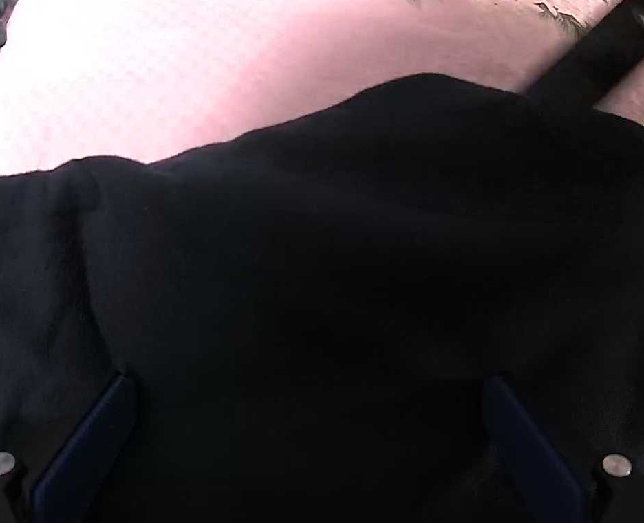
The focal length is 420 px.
depth reading for the spot at pixel (159, 493): 9 centimeters
depth reading for the spot at pixel (388, 247): 12 centimeters
depth reading for the spot at pixel (195, 412): 10 centimeters
